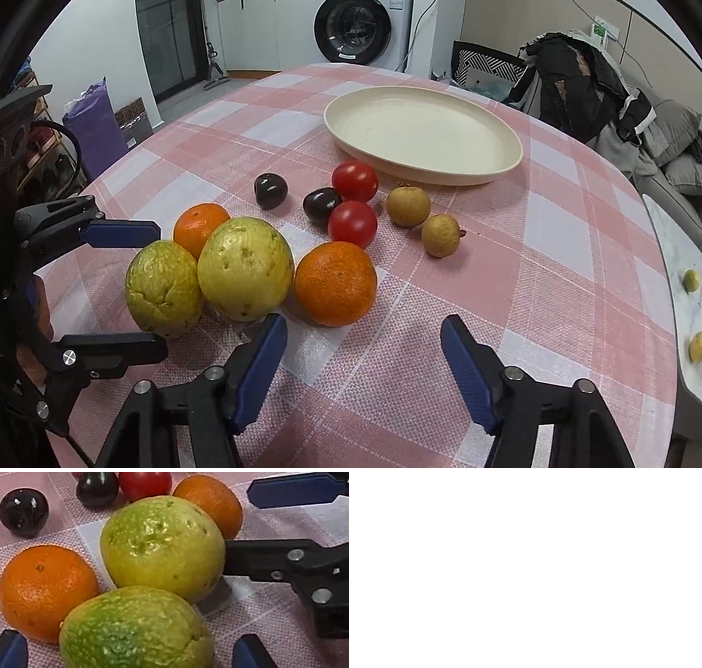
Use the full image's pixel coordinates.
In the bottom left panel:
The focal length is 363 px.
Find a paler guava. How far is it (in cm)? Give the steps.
Location: (162, 547)
Endpoints: (101, 531), (225, 559)
Apparent size = sqrt((225 - 101)^2 + (559 - 531)^2) = 127 px
Physical size: about 5.1 cm
Distance = focal length * physical size / apparent size = 363 * 5.1 / 127 = 14.6 cm
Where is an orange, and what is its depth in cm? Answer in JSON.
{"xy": [47, 591], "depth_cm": 12.8}
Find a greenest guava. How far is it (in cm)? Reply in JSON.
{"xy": [138, 653], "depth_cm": 10.2}
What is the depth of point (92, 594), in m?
0.137
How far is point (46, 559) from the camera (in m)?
0.137
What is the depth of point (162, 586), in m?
0.135
